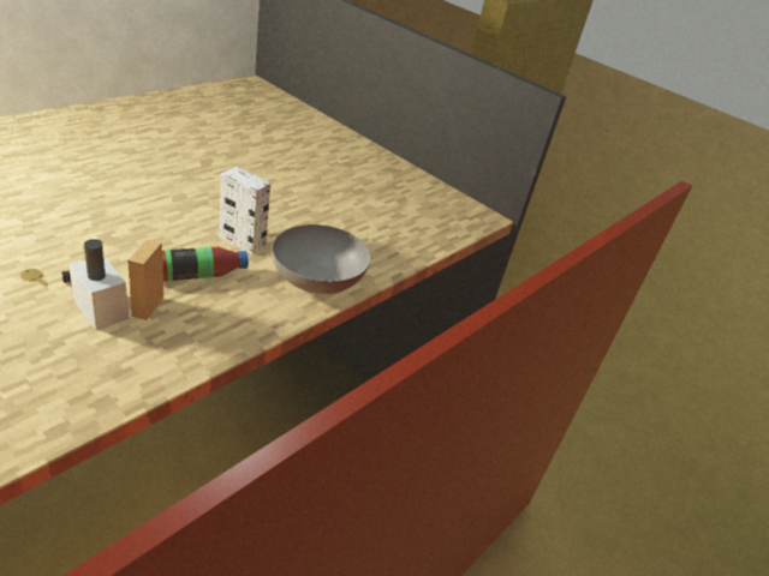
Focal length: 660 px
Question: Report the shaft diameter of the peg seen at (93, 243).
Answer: 24 mm

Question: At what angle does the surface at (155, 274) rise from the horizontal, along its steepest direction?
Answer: 90°

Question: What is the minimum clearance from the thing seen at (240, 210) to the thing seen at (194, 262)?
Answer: 37 mm

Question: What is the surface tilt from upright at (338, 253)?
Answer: 45°

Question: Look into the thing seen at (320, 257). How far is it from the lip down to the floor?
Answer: 56 mm

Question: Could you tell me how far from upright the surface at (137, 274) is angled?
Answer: 0°

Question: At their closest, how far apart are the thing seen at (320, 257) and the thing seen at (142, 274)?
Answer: 169 mm

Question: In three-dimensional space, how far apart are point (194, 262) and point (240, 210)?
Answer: 130 mm

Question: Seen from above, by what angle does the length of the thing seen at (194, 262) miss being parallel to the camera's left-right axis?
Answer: 21°

